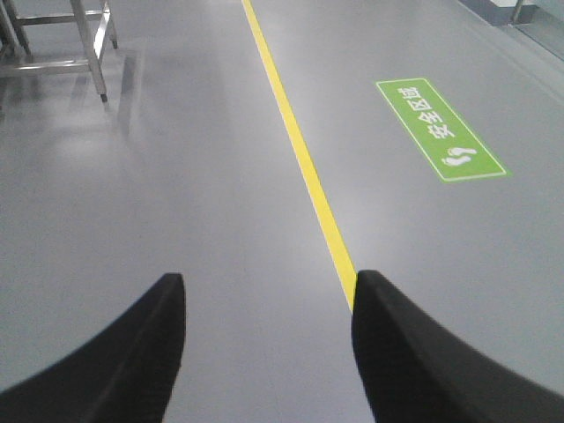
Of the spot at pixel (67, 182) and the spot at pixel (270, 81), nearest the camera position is the spot at pixel (67, 182).
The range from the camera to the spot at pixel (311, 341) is 1.16 metres.
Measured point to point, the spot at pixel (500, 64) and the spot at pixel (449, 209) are 1.22 metres apart.
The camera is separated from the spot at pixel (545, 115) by 1.96 metres.
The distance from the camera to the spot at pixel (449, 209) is 1.53 metres.
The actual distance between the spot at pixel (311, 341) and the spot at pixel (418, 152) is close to 0.95 metres.
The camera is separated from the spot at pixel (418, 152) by 1.76 metres.
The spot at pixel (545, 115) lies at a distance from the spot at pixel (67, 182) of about 2.03 metres.
